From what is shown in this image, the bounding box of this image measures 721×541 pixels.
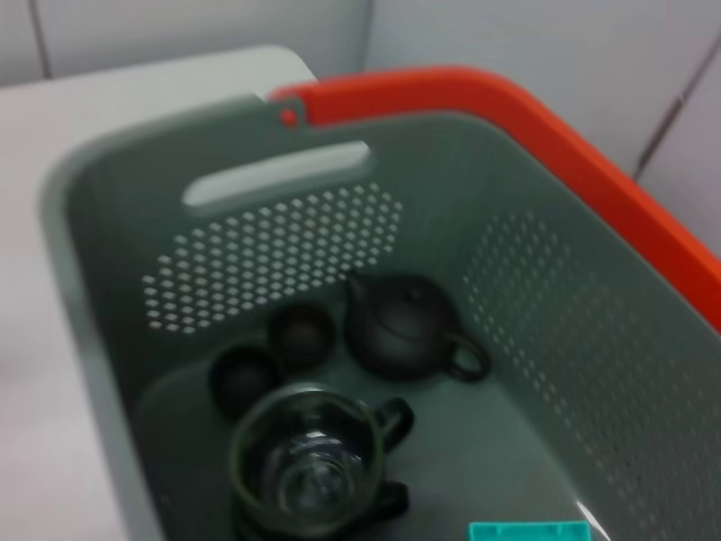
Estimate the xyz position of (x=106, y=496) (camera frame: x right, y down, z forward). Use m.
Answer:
(-0.151, 0.128, 0.398)

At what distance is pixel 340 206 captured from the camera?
417mm

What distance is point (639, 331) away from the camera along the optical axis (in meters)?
0.38

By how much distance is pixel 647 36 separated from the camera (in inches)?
17.97

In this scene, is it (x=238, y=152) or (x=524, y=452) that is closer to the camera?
(x=238, y=152)

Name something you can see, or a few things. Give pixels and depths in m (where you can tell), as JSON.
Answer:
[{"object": "black teapot", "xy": [400, 327], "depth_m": 0.438}, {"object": "glass cup", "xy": [303, 468]}, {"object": "teal block", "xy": [531, 530]}]

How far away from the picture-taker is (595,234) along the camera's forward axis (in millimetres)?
382

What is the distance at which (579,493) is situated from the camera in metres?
0.45

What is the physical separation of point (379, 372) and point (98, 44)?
43.1cm

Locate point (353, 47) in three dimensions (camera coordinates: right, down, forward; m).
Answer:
(-0.016, -0.259, 0.782)

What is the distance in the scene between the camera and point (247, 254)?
0.41 metres

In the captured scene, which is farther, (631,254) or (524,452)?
(524,452)

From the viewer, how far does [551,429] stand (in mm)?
448

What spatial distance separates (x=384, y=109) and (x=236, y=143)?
0.10 m

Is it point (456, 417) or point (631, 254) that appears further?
point (456, 417)

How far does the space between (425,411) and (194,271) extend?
0.18 meters

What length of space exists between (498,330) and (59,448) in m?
0.29

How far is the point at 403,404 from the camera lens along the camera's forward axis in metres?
0.45
